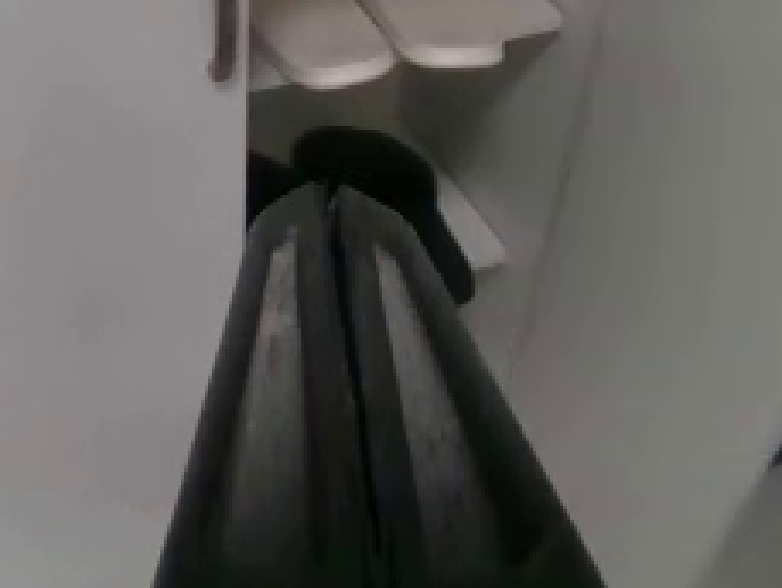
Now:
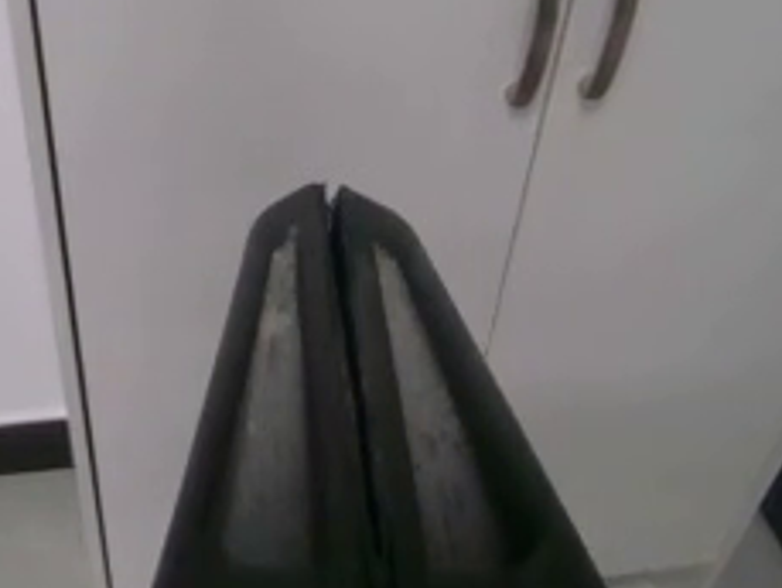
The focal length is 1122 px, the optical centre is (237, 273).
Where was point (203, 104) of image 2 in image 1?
out of view
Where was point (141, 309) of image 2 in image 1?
out of view
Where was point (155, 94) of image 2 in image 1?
out of view
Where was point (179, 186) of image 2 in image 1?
out of view
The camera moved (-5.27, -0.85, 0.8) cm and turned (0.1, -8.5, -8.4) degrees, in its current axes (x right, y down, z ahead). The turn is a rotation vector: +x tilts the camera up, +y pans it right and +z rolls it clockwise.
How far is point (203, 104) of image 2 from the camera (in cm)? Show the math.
Match in image 1: out of view, so can't triangulate
Depth ≈ 56.7 cm
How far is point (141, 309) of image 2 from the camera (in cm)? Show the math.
Match in image 1: out of view, so can't triangulate
Depth ≈ 65.8 cm
